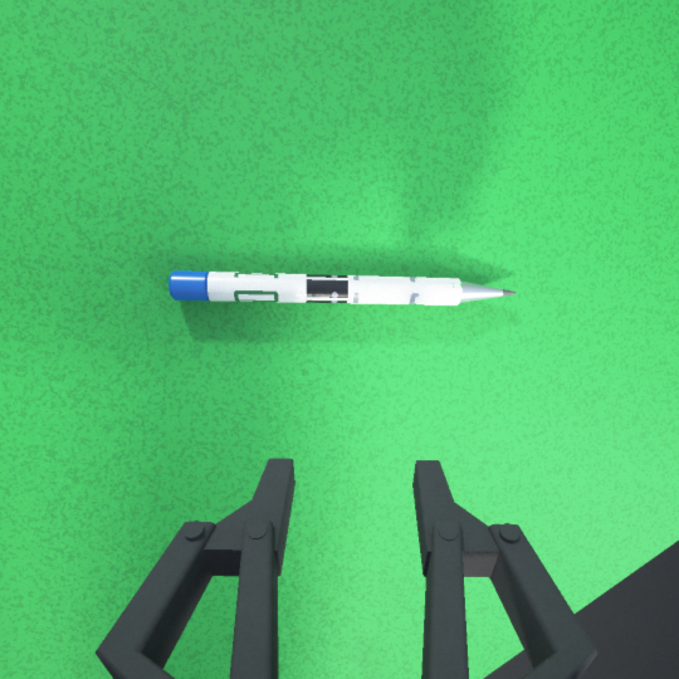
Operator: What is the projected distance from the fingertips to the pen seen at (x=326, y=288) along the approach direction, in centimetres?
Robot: 5.3 centimetres
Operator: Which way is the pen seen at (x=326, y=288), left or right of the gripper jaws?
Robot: Left
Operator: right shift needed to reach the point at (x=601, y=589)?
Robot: Yes
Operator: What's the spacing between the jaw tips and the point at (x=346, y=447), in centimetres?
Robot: 4.4 centimetres
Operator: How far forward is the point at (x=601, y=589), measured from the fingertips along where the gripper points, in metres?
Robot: 0.016 metres
